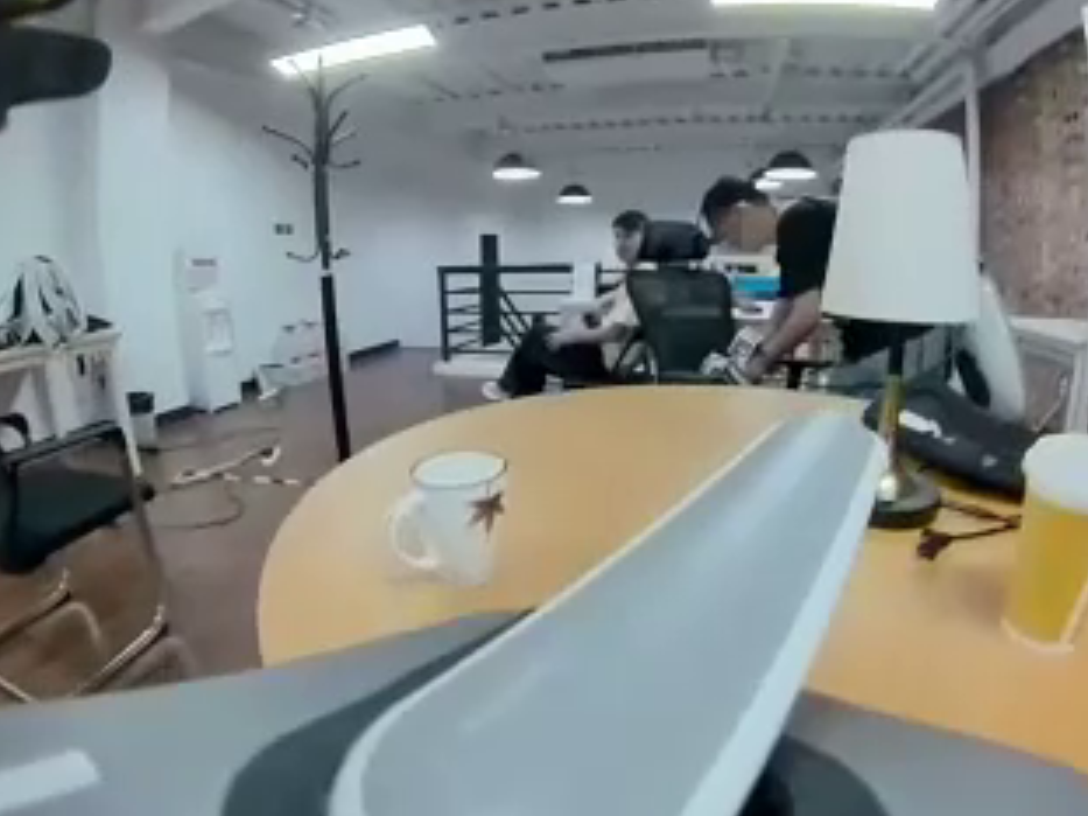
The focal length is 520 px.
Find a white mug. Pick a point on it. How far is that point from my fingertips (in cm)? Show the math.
Where the fingertips would meet: pixel (544, 607), depth ≈ 10.7 cm
White mug: pixel (442, 527), depth ≈ 36.7 cm
Forward = object depth − fingertip depth = 36.7 − 10.7 = 26.0 cm
Right of the fingertips ≈ -9.2 cm
Down from the fingertips ≈ 6.9 cm
Total distance = √(forward² + right² + down²) = √(26.0² + (-9.2)² + 6.9²) = 28.4 cm
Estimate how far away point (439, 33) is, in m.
3.665
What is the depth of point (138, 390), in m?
2.666
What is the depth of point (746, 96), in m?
4.414
